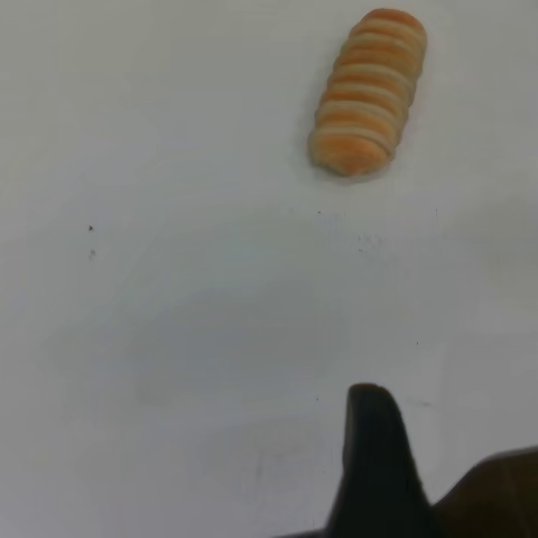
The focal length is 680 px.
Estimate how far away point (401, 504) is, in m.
0.09
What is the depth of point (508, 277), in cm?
43.9
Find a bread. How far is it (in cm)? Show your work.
Location: (362, 112)
Edge pixels: (328, 79), (409, 105)
Apparent size = sqrt((409 - 328)**2 + (105 - 79)**2) = 85 px
Actual size ~ 5.9 cm
Distance from the camera = focal length * actual size / apparent size = 680 * 5.9 / 85 = 47.2 cm
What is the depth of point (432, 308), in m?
0.43
